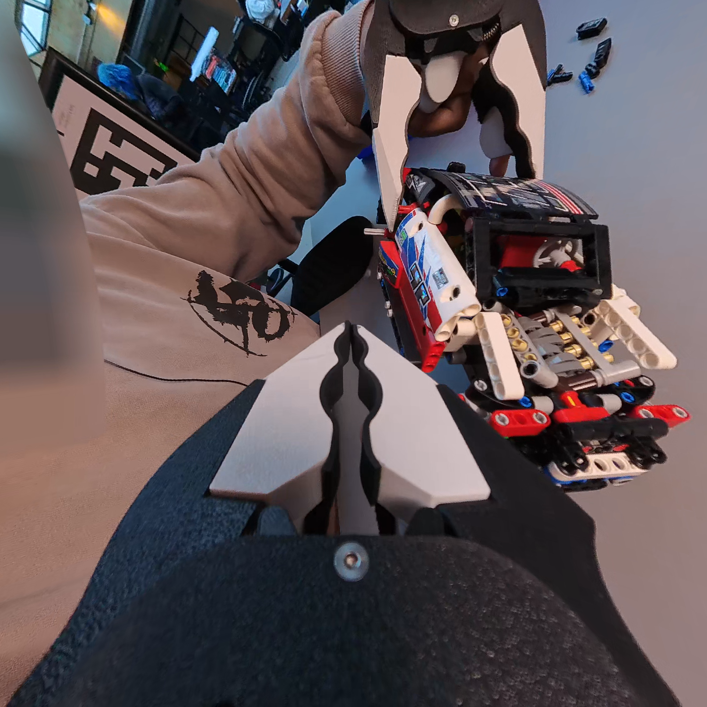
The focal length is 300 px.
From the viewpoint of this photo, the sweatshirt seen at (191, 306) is 33.1 centimeters away.
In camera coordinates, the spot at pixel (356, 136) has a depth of 30.6 centimeters.
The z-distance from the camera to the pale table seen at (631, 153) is 20.9 centimeters.
